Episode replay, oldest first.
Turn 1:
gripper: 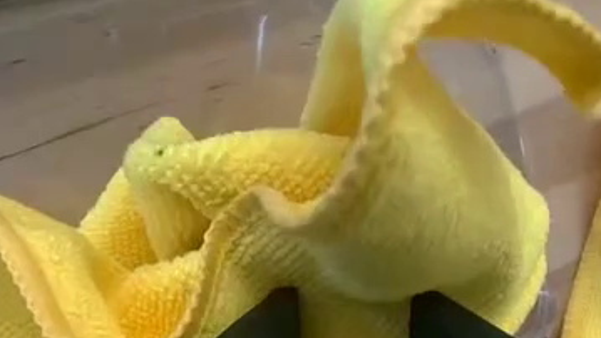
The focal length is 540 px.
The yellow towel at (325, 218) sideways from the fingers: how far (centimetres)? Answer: left: 0.8
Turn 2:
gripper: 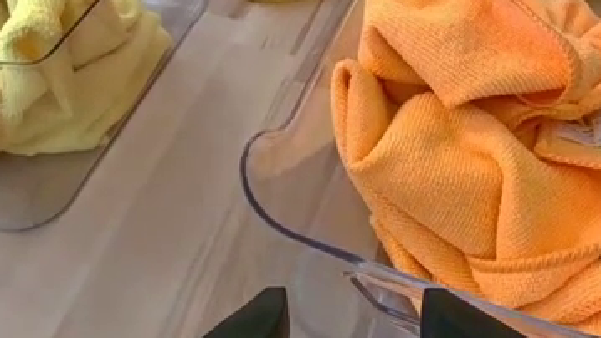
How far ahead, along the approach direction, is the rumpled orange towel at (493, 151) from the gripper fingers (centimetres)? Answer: 13.7
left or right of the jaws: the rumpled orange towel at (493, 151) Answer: right
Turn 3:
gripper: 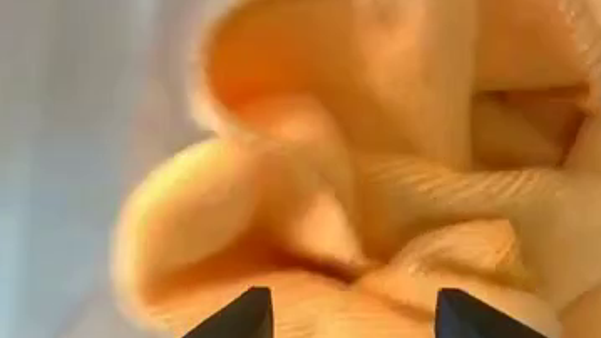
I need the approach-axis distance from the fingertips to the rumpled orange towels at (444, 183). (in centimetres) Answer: 3.4
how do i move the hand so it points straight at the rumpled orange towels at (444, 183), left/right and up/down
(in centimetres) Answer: right: 2.3 / up: 1.8
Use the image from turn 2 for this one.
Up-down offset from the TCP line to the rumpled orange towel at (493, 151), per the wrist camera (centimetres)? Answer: up: 0.4
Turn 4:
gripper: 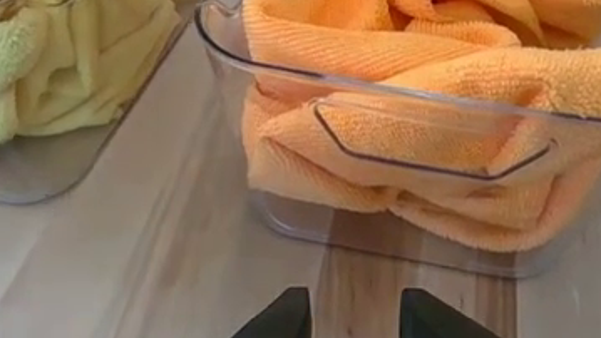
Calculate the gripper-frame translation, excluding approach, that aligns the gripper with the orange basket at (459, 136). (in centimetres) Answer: right: 3.2 / up: 2.5
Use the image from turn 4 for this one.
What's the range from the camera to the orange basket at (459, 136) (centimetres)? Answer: 15.6
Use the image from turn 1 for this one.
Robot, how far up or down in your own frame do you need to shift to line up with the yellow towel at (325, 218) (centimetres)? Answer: up: 2.6
